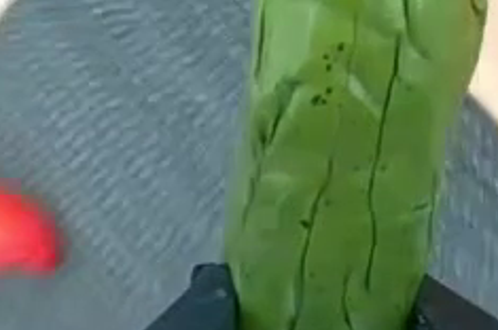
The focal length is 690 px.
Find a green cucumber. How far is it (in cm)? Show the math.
Position in the image: (354, 106)
Opposite edges: (233, 177), (440, 198)
Size in pixels = sqrt((440 - 233)^2 + (198 - 177)^2) = 208 px
True size: about 2.6 cm
Depth = focal length * true size / size in pixels = 690 * 2.6 / 208 = 8.6 cm
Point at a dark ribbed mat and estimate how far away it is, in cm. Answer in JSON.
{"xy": [113, 87], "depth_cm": 27.3}
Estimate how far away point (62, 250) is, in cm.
28.8
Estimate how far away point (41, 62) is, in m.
0.283
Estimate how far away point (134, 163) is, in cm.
27.3
